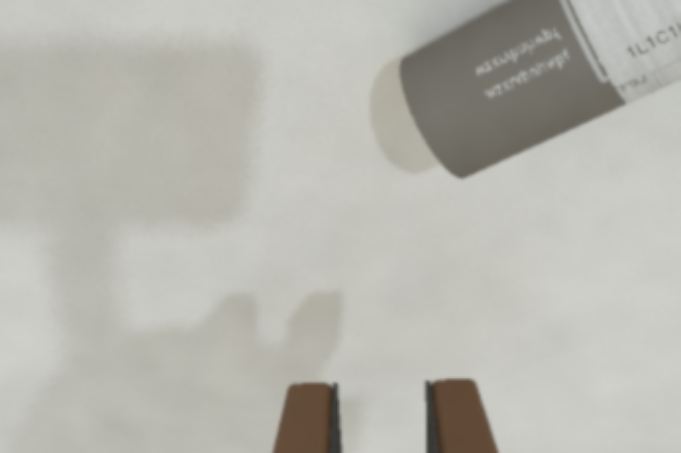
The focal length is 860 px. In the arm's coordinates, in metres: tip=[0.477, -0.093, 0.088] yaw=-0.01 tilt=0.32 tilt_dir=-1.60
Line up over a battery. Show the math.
Battery: pixel (560, 55)
Where the gripper would land: (373, 131)
Gap right in the picture: about 0.032 m
Gap up in the picture: about 0.035 m
Picture right, in the arm's axes = (cos(yaw), sin(yaw)) = (cos(-0.01), sin(-0.01)) = (1.000, -0.010)
Picture up, in the arm's axes = (-sin(yaw), cos(yaw)) = (0.010, 1.000)
Move = gap right * picture right + gap up * picture up = 0.032 * (1.000, -0.010) + 0.035 * (0.010, 1.000) = (0.032, 0.035) m
New position = tip + move = (0.477, -0.093) + (0.032, 0.035) = (0.509, -0.058) m
Distance to move = sqrt(0.032^2 + 0.035^2) = 0.047 m
Lined up before the move (within 0.02 m)? 0.047 >= 0.02, so no
